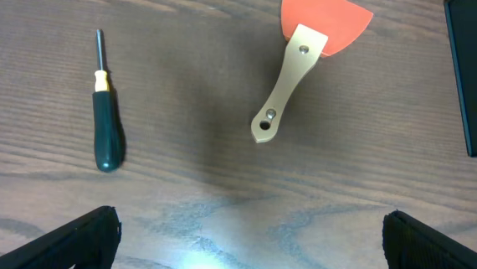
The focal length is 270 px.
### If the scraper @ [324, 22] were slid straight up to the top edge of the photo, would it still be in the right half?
yes

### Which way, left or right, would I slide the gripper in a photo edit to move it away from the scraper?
left

